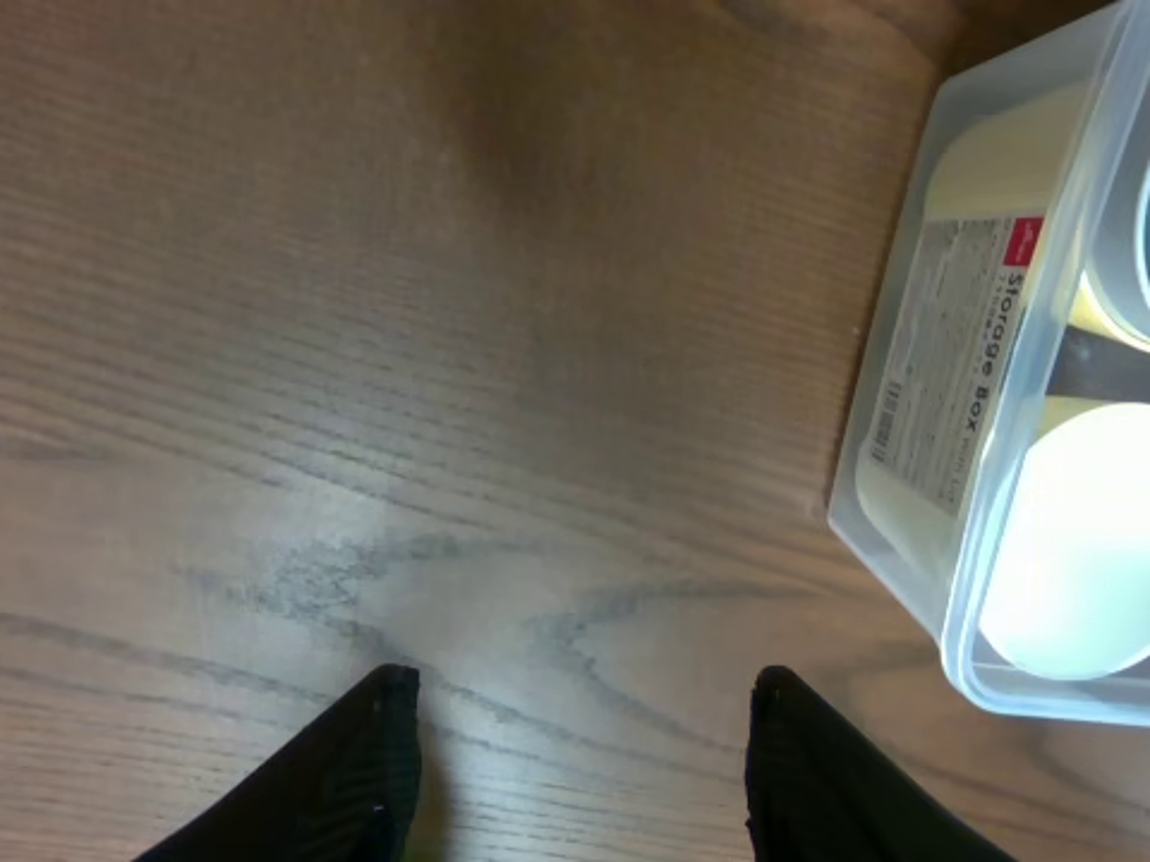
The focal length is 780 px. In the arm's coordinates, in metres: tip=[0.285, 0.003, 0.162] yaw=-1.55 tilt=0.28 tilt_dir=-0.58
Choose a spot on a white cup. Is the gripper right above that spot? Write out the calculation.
White cup: pixel (1117, 537)
Going straight down, the gripper lands at: (486, 422)
Gap right in the image ≈ 0.161 m
Gap up in the image ≈ -0.016 m
Image right, in the arm's axes = (cos(yaw), sin(yaw)) = (cos(-1.55), sin(-1.55)) = (0.021, -1.000)
Image up, in the arm's axes = (-sin(yaw), cos(yaw)) = (1.000, 0.021)
Move = gap right * image right + gap up * image up = 0.161 * (0.021, -1.000) + (-0.016) * (1.000, 0.021) = (-0.013, -0.161) m
New position = tip + move = (0.285, 0.003) + (-0.013, -0.161) = (0.272, -0.158) m
Distance to move = sqrt((-0.013)^2 + (-0.161)^2) = 0.162 m
Lined up (within 0.02 m)? 0.162 >= 0.02, so no
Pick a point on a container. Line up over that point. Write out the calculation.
Container: pixel (1005, 345)
Going straight down, the gripper lands at: (486, 422)
Gap right in the image ≈ 0.119 m
Gap up in the image ≈ 0.035 m
Image right, in the arm's axes = (cos(yaw), sin(yaw)) = (cos(-1.55), sin(-1.55)) = (0.021, -1.000)
Image up, in the arm's axes = (-sin(yaw), cos(yaw)) = (1.000, 0.021)
Move = gap right * image right + gap up * image up = 0.119 * (0.021, -1.000) + 0.035 * (1.000, 0.021) = (0.037, -0.118) m
New position = tip + move = (0.285, 0.003) + (0.037, -0.118) = (0.322, -0.115) m
Distance to move = sqrt(0.037^2 + (-0.118)^2) = 0.124 m
Lined up before moving (within 0.02 m)? 0.124 >= 0.02, so no
